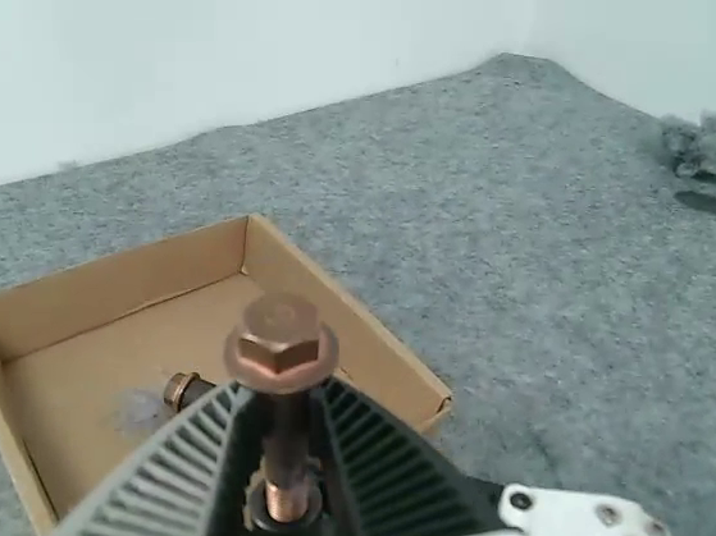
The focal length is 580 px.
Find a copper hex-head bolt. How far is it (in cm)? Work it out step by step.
Pixel: (281, 351)
Endpoints: (240, 322), (329, 376)
Size in the image = √((329 - 240)² + (376 - 322)²) = 104 px
Physical size ≈ 2.0 cm
Depth = focal length × physical size / size in the image = 580 × 2.0 / 104 = 11.2 cm
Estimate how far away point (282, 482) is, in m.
0.135
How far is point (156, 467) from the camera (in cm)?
9.4
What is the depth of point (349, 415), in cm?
10.8
